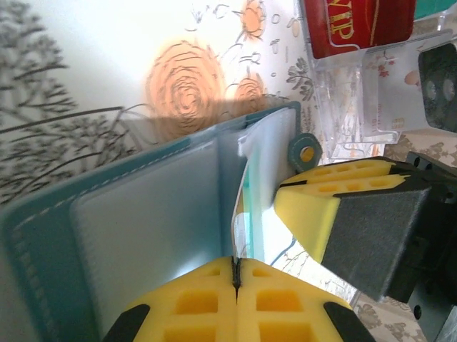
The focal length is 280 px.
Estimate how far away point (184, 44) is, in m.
0.096
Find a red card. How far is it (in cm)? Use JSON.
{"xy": [357, 26], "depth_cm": 16.5}
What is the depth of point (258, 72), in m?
0.138
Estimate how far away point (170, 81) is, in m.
0.094
